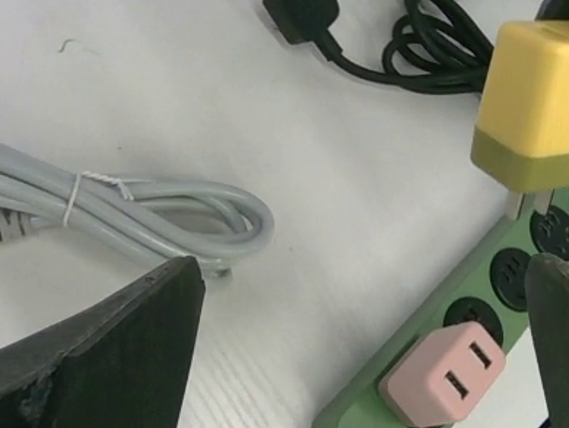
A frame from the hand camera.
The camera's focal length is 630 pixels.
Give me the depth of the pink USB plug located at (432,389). Approximately 25.3cm.
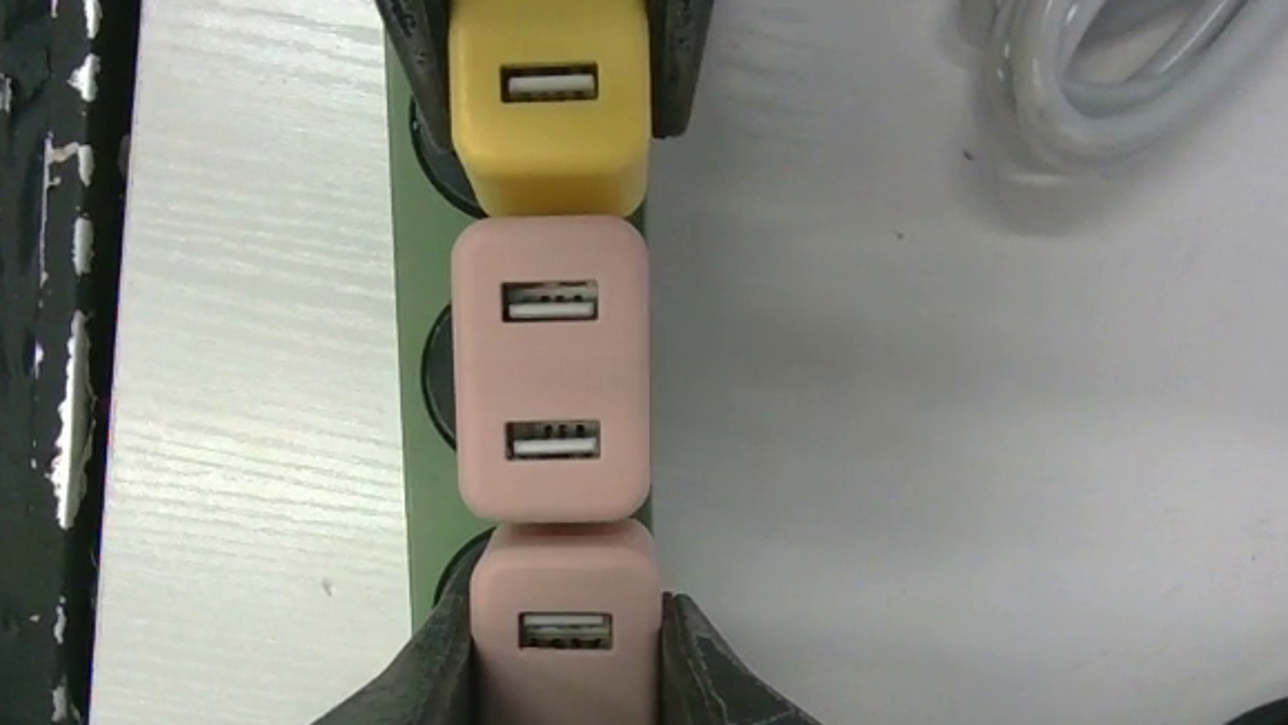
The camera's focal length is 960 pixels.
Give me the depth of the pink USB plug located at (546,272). Approximately 12.3cm.
